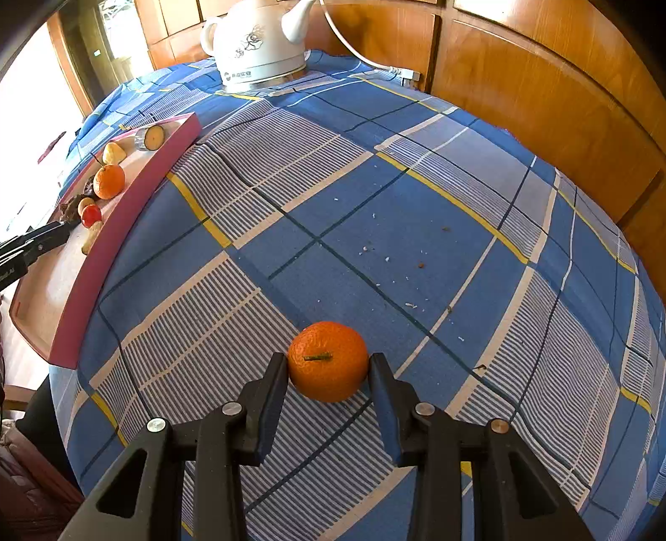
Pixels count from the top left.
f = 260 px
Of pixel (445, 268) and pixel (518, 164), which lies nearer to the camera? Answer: Pretty sure it's pixel (445, 268).
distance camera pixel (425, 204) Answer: Maybe 19.5 centimeters.
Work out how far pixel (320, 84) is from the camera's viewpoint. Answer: About 31.8 centimeters from the camera.
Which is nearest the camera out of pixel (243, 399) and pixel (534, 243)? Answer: Pixel (243, 399) sits closer.
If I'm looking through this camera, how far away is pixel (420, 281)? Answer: 16.2 centimeters, roughly.
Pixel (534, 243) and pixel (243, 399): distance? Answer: Approximately 24.3 centimeters.
